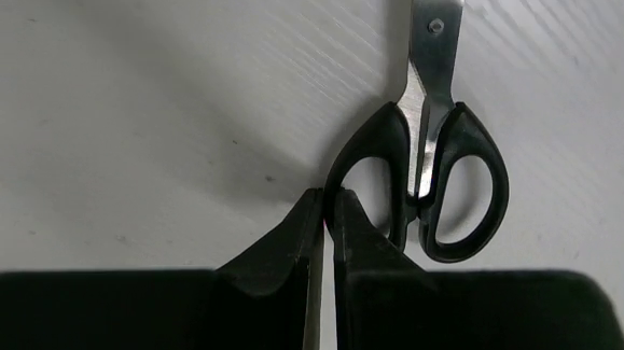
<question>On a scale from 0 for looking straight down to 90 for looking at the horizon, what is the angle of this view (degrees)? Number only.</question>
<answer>28</answer>
